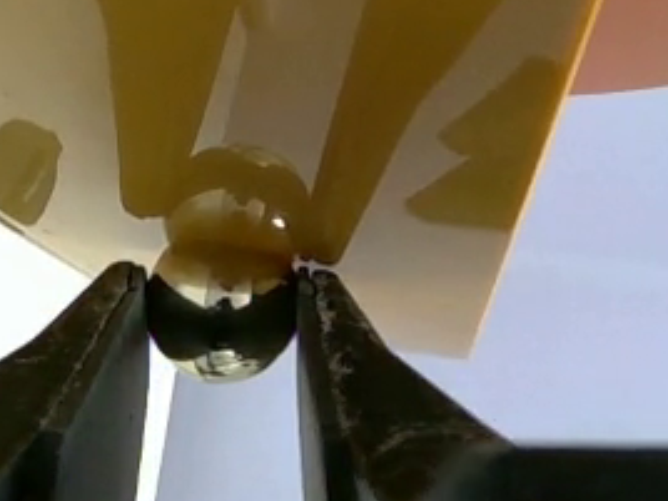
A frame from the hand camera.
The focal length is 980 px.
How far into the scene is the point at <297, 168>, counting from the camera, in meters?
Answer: About 0.116 meters.
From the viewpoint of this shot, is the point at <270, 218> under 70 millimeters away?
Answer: no
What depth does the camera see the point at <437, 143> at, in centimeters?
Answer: It's about 10.5 centimeters away.
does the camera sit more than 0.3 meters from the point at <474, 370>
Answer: yes
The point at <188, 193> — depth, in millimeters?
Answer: Its depth is about 128 millimeters.
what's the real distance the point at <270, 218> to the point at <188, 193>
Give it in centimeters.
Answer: 1.2 centimeters
